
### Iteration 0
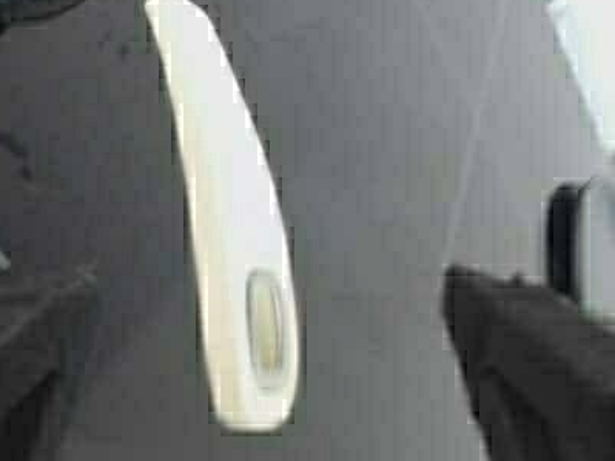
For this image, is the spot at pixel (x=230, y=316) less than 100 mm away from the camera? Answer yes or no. No
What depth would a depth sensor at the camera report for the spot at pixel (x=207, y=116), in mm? Approximately 259 mm.
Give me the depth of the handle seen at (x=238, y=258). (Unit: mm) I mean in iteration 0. That's 251 mm.

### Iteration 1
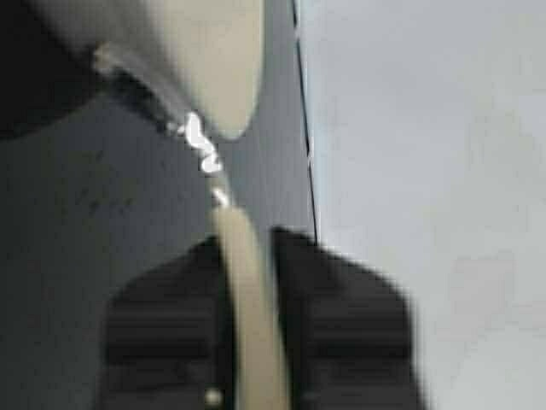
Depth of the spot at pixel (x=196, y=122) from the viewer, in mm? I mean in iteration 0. Close to 258 mm.
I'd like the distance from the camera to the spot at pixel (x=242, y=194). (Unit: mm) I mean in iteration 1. 388 mm, roughly.
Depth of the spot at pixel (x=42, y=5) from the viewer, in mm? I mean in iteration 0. Estimated at 291 mm.
